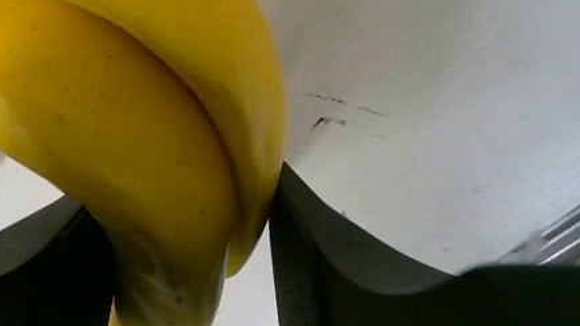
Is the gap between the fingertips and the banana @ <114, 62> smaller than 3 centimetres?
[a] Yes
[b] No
[b]

